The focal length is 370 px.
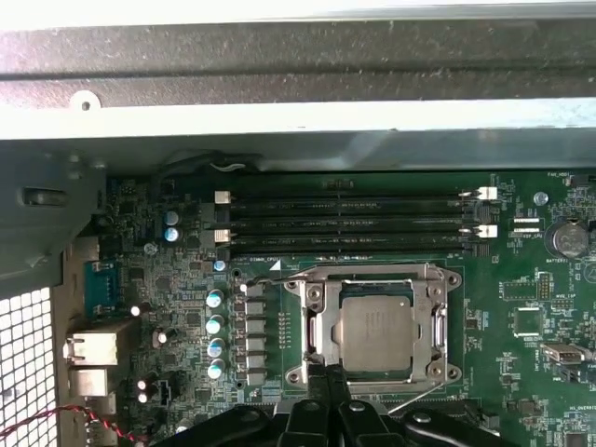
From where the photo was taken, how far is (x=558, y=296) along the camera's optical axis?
21.6 cm

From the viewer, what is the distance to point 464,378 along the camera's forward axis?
0.711 ft

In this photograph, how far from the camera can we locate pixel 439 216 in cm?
21.0

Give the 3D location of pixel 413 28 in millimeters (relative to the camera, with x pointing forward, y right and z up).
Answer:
(62, 20, 34)

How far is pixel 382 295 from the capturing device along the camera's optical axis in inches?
8.14

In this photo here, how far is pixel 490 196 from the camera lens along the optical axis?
0.195 meters

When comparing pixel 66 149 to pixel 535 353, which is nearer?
pixel 66 149

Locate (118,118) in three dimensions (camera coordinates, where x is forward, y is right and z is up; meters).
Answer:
(0.063, -0.031, 0.019)

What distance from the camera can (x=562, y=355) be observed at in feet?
0.669

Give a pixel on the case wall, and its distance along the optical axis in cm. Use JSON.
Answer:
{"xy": [279, 121], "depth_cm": 6.4}

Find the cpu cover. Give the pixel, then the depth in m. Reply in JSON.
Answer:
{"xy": [321, 327], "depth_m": 0.207}

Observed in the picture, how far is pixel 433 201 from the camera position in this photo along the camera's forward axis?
210 millimetres

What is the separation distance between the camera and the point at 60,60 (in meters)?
0.062

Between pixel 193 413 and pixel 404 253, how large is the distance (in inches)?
6.12

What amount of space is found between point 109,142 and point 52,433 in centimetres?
14.5

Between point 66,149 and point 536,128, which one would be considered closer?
point 536,128

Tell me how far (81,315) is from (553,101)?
0.725 feet

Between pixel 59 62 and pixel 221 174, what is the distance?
0.490ft

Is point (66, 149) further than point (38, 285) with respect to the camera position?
No

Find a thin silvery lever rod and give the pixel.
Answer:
(403, 404)
